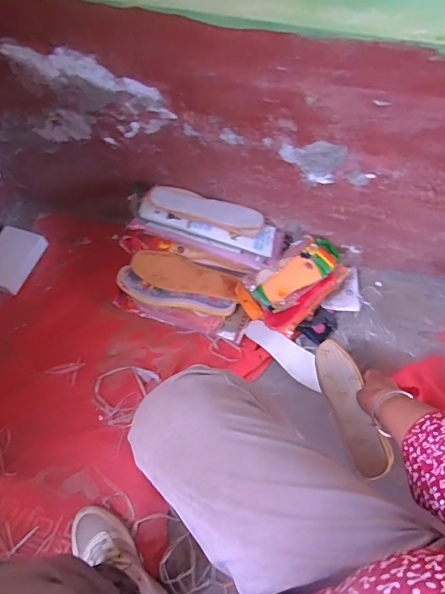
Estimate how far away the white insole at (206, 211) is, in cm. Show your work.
Edge pixels: (147, 193), (262, 228)
Physical span ~ 24.9 cm
Apparent span = sqrt((262 - 147)**2 + (228 - 193)**2) = 120 px
Focal length ~ 420 px
Distance from the camera = focal length * physical span / apparent span = 420 * 24.9 / 120 = 87.2 cm
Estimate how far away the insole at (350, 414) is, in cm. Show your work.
Edge pixels: (323, 342), (381, 477)
Physical span ~ 23.9 cm
Apparent span = sqrt((381 - 323)**2 + (477 - 342)**2) = 147 px
Distance from the camera = focal length * physical span / apparent span = 420 * 23.9 / 147 = 68.3 cm
